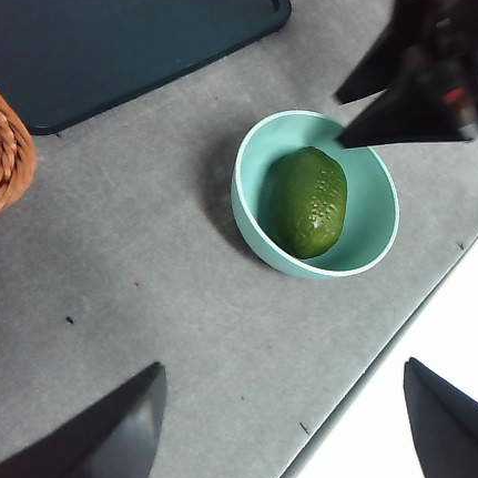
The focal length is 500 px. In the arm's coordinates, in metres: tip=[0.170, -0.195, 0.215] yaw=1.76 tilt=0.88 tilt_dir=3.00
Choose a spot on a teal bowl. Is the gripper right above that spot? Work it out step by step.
Teal bowl: pixel (257, 153)
Spot straight below the gripper: (161, 450)
Error right in the image ≈ 0.042 m
Error up in the image ≈ 0.196 m
Image right, in the arm's axes = (cos(yaw), sin(yaw)) = (cos(1.76), sin(1.76)) = (-0.188, 0.982)
Image up, in the arm's axes = (-sin(yaw), cos(yaw)) = (-0.982, -0.188)
Move = error right × image right + error up × image up = 0.042 × (-0.188, 0.982) + 0.196 × (-0.982, -0.188) = (-0.200, 0.004) m
Goal = tip + move = (0.170, -0.195) + (-0.200, 0.004) = (-0.030, -0.191) m
Length of the move = √((-0.200)² + 0.004²) = 0.200 m
Lined up (within 0.02 m)? 0.200 ≥ 0.02, so no
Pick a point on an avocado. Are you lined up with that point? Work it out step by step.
Avocado: pixel (308, 201)
Spot straight below the gripper: (161, 450)
Error right in the image ≈ 0.073 m
Error up in the image ≈ 0.154 m
Image right, in the arm's axes = (cos(yaw), sin(yaw)) = (cos(1.76), sin(1.76)) = (-0.188, 0.982)
Image up, in the arm's axes = (-sin(yaw), cos(yaw)) = (-0.982, -0.188)
Move = error right × image right + error up × image up = 0.073 × (-0.188, 0.982) + 0.154 × (-0.982, -0.188) = (-0.165, 0.043) m
Goal = tip + move = (0.170, -0.195) + (-0.165, 0.043) = (0.005, -0.152) m
Length of the move = √((-0.165)² + 0.043²) = 0.171 m
Lined up (within 0.02 m)? 0.171 ≥ 0.02, so no
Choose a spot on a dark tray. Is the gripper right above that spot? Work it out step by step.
Dark tray: pixel (124, 43)
Spot straight below the gripper: (161, 450)
Error right in the image ≈ -0.059 m
Error up in the image ≈ 0.275 m
Image right, in the arm's axes = (cos(yaw), sin(yaw)) = (cos(1.76), sin(1.76)) = (-0.188, 0.982)
Image up, in the arm's axes = (-sin(yaw), cos(yaw)) = (-0.982, -0.188)
Move = error right × image right + error up × image up = -0.059 × (-0.188, 0.982) + 0.275 × (-0.982, -0.188) = (-0.259, -0.110) m
Goal = tip + move = (0.170, -0.195) + (-0.259, -0.110) = (-0.089, -0.305) m
Length of the move = √((-0.259)² + (-0.110)²) = 0.281 m
Lined up (within 0.02 m)? 0.281 ≥ 0.02, so no
